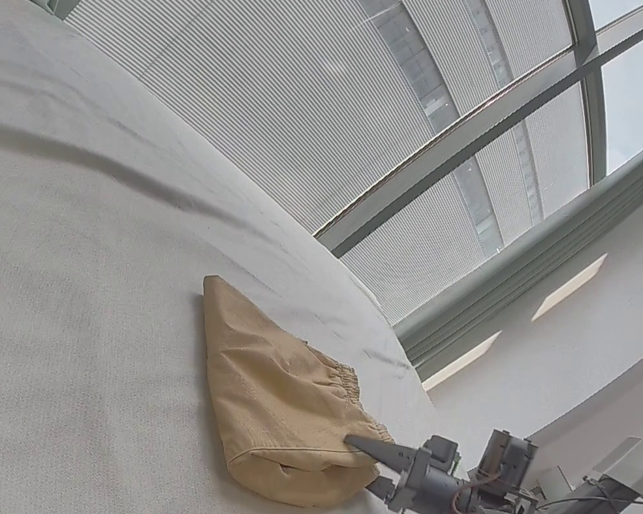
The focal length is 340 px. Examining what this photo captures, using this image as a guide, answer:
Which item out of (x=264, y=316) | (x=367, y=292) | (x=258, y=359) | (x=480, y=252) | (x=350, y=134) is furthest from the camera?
(x=480, y=252)

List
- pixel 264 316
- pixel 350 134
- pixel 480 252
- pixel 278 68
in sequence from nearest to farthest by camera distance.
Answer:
pixel 264 316, pixel 278 68, pixel 350 134, pixel 480 252

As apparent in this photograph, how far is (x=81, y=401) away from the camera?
0.590 ft

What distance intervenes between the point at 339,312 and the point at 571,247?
180.1 centimetres

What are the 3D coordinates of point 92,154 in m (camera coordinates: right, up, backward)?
(-0.291, 0.148, -0.395)

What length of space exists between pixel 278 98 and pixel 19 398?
123.6 cm

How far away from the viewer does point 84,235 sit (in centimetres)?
29.3

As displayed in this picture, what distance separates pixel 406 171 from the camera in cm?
150.9

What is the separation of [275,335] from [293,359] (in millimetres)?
37

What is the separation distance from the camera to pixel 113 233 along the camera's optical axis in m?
0.33

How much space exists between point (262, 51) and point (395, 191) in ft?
2.50

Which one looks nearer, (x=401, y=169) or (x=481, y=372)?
(x=401, y=169)

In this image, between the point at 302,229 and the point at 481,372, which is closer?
the point at 302,229

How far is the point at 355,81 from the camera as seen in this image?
1253mm

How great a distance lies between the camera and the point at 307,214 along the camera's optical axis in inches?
60.06

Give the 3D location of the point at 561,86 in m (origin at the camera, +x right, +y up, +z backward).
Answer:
(1.055, 0.830, -1.328)

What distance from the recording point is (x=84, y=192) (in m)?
0.34

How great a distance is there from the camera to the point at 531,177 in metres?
1.66

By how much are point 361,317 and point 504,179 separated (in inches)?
44.03

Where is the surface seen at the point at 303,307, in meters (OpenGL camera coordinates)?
(-0.036, -0.099, -0.670)

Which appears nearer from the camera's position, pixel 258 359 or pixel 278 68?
pixel 258 359

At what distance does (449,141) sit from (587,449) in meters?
2.25

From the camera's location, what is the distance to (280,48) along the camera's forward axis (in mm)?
1104
